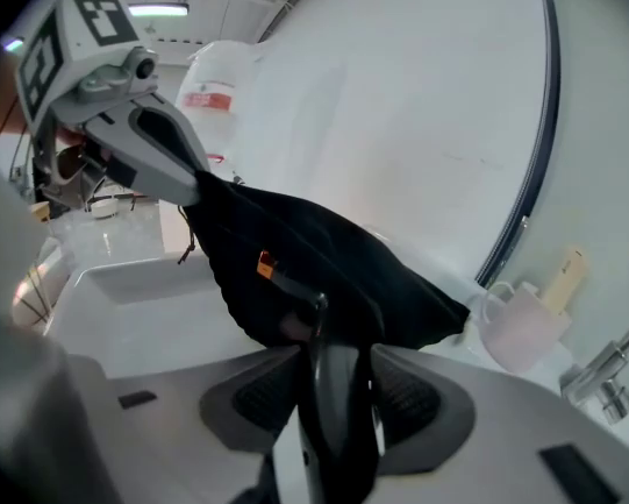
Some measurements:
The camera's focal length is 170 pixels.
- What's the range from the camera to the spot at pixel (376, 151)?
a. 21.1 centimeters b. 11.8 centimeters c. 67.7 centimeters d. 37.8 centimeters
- d
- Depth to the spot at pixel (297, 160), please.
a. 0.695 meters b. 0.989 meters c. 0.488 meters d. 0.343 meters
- a
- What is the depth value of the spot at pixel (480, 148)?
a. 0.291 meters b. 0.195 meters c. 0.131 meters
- b
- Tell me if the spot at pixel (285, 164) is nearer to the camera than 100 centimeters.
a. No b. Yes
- b
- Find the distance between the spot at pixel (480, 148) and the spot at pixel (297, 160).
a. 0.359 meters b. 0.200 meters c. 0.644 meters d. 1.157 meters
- c
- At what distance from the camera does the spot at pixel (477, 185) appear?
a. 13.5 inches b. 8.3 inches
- b
